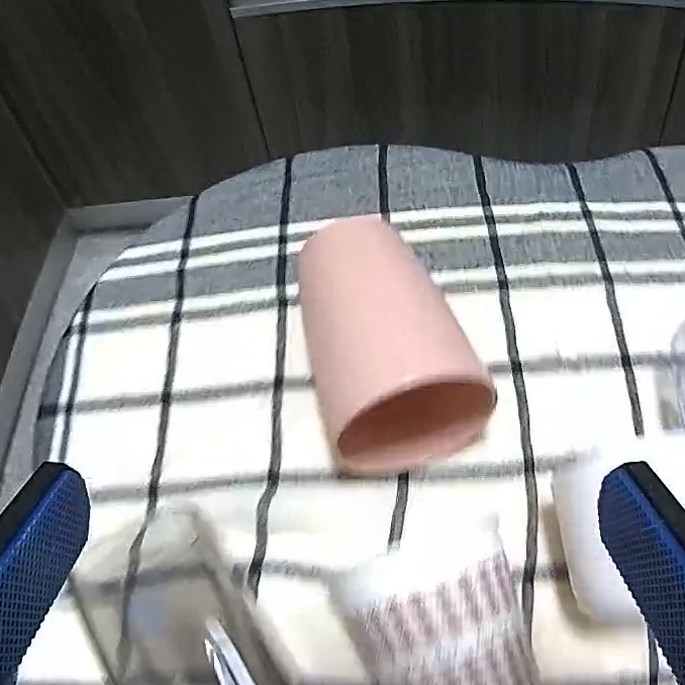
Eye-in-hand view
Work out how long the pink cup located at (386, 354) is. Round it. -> 5 inches
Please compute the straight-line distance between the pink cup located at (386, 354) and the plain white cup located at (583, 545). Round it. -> 4 inches
